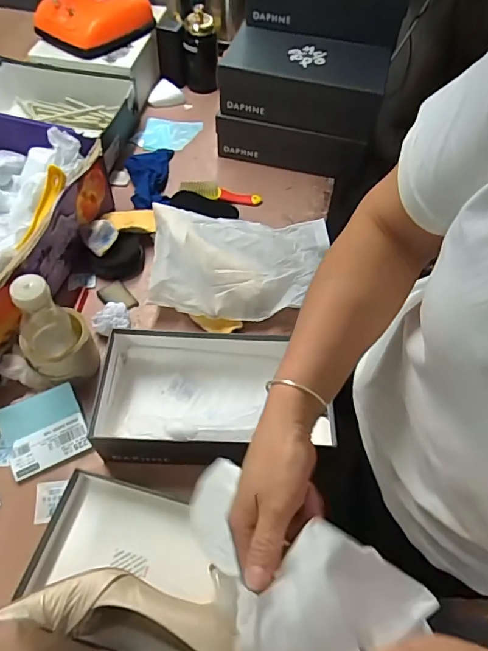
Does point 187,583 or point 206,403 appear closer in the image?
point 187,583

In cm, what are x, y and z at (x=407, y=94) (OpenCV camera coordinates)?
(41.5, -58.5, 116.3)

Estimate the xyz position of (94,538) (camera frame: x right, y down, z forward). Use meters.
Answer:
(-0.178, 0.253, 0.544)

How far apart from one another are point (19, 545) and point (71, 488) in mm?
88

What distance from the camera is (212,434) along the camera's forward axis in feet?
1.73

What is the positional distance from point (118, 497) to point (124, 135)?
2.414 ft

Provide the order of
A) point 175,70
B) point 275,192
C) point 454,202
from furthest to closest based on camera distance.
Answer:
1. point 175,70
2. point 275,192
3. point 454,202

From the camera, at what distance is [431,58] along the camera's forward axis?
1136mm

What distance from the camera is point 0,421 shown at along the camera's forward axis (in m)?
0.60

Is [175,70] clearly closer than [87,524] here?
No

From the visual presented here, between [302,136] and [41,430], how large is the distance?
2.251 feet

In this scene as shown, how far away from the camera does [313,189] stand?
919 millimetres

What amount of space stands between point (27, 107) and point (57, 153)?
1.366 ft

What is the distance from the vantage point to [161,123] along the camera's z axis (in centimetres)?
99.7

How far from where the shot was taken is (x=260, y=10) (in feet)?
2.85

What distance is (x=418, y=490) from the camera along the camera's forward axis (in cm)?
41.0

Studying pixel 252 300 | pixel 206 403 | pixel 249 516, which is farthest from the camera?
pixel 252 300

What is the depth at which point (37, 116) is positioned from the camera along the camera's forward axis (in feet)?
3.28

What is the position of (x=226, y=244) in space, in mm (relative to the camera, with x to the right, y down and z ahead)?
(-28, -128, 724)

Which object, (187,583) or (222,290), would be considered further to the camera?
(222,290)

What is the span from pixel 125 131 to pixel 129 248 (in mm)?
333

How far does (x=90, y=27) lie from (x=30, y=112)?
21.9 centimetres

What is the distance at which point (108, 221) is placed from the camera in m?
0.76
